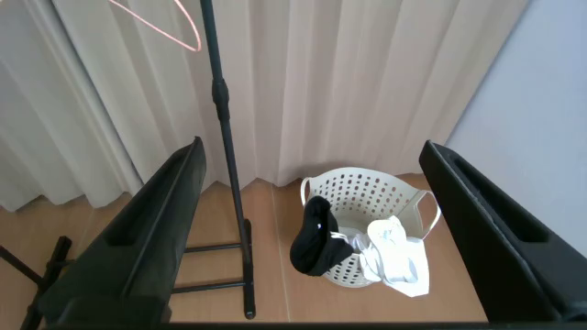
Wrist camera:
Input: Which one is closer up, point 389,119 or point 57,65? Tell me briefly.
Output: Going with point 57,65.
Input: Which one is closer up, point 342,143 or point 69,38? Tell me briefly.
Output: Going with point 69,38.
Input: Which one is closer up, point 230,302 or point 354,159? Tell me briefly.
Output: Going with point 230,302.
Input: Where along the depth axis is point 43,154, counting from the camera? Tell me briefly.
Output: The depth is 116 centimeters.
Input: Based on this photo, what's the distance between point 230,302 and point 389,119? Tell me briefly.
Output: Straight line: 99 centimeters.
